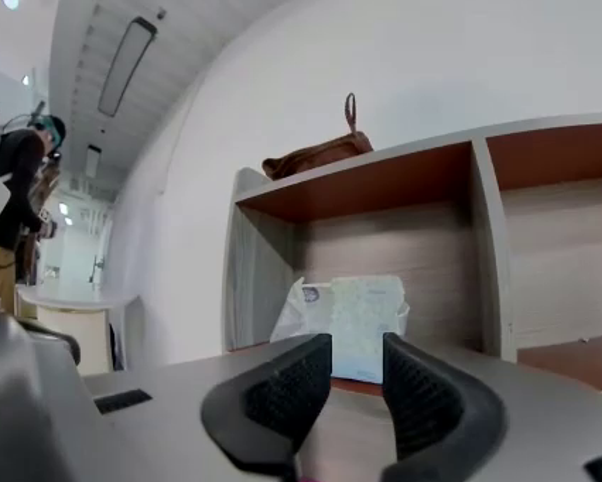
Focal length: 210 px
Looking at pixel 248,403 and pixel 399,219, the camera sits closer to pixel 248,403.
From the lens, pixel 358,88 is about 37.4 cm away.
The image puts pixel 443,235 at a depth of 24.0 cm.
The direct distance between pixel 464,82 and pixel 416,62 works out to 11.7 cm.
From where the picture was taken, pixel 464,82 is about 23.2 cm away.
